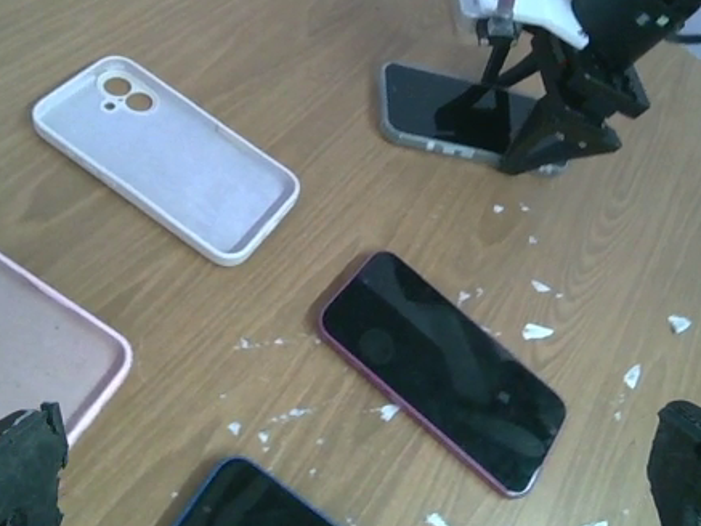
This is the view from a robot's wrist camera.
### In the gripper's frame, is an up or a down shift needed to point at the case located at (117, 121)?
It's down.

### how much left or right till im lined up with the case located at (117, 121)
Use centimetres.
It's 14.1 centimetres to the left.

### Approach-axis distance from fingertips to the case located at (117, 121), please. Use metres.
Approx. 0.297 metres.

